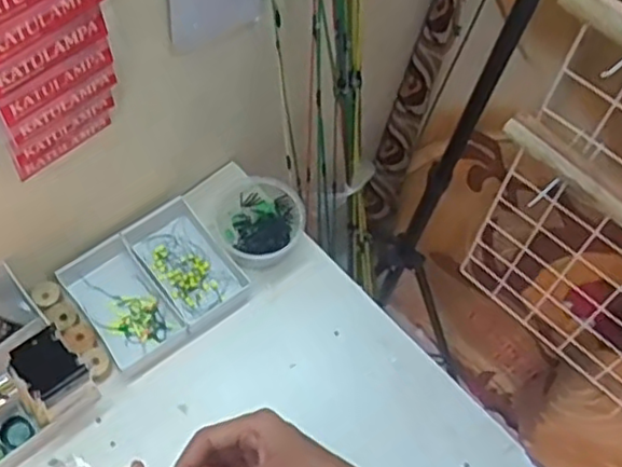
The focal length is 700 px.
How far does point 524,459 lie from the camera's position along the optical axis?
713 millimetres

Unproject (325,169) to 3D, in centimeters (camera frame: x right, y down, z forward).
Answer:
(1.5, -7.3, 81.7)

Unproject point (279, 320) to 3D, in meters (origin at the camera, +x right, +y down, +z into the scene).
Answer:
(-0.035, 0.096, 0.768)

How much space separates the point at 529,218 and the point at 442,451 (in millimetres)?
336

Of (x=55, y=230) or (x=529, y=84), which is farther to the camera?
(x=529, y=84)

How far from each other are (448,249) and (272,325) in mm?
604

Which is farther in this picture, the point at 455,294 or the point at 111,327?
the point at 455,294

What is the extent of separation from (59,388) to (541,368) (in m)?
0.961

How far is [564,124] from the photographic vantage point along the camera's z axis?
2.468 feet

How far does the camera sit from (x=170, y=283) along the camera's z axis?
774 mm

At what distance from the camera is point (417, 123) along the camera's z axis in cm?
112.9

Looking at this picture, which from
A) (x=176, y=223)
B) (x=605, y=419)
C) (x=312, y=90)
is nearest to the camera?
(x=312, y=90)

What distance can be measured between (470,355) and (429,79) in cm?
62.4

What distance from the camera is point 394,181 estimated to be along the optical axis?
1.263 meters

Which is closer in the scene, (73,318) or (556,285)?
(73,318)

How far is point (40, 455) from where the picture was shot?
0.673m

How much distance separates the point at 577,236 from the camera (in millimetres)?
864

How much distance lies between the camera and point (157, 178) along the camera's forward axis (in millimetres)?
798

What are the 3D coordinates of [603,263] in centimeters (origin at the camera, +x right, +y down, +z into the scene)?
(33.9, 3.6, 86.2)

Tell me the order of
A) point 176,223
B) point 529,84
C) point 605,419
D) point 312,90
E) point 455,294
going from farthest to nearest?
point 455,294, point 605,419, point 529,84, point 176,223, point 312,90

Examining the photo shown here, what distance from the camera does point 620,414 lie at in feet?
3.509

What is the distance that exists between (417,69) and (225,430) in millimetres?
714

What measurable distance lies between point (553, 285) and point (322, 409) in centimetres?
39.6
